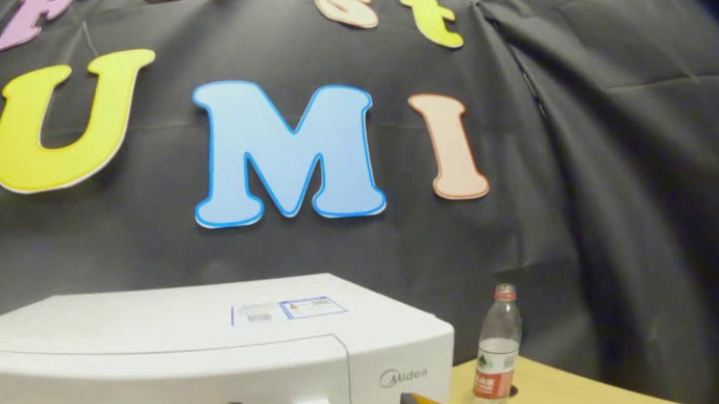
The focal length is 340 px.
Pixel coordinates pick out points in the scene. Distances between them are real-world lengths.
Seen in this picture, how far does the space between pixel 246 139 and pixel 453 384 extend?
2.137 ft

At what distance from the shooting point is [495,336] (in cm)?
42.3

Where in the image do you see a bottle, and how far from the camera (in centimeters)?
[497,348], 41.4 centimeters

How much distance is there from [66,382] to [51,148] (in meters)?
0.546

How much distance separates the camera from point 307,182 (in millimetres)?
619

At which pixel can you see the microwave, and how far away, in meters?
[186,393], 0.133 meters

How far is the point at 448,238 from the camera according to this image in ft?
2.350

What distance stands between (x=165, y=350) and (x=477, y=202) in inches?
29.40

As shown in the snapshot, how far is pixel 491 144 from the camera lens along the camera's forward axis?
0.865 meters

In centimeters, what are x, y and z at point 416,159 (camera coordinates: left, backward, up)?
(-12.7, -73.5, 10.9)

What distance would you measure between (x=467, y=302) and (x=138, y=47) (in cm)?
96.8

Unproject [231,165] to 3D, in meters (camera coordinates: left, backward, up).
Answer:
(0.226, -0.567, 0.081)

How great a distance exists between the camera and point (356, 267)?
0.622m

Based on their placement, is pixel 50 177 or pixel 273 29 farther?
pixel 273 29

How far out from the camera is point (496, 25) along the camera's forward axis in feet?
3.567

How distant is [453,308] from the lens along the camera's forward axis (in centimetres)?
67.9

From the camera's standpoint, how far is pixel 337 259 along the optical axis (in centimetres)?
61.1

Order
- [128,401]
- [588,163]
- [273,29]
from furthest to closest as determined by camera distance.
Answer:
[588,163] > [273,29] > [128,401]

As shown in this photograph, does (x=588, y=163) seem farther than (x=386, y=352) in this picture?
Yes
